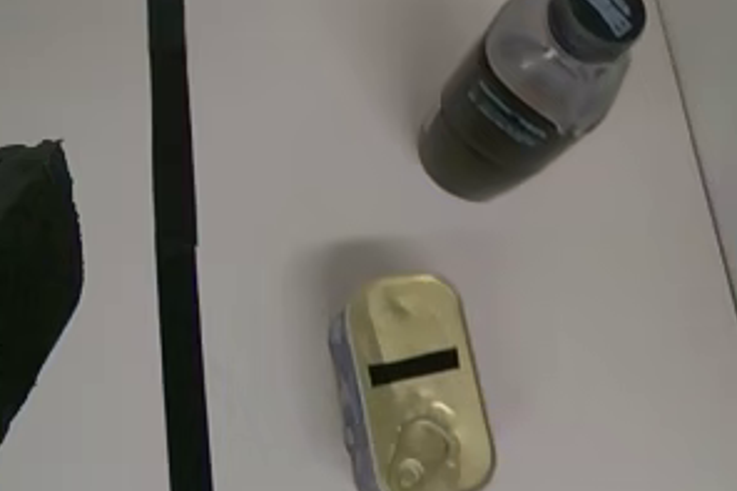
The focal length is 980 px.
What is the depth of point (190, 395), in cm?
44.3
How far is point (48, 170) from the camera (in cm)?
10.8
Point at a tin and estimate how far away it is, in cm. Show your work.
Pixel: (417, 392)
Endpoints: (342, 406), (476, 376)
Size in pixels = sqrt((476 - 342)**2 + (406 - 376)**2) = 137 px
Physical size ~ 6.2 cm
Depth = focal length * physical size / size in pixels = 980 * 6.2 / 137 = 44.4 cm
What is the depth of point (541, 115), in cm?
43.9
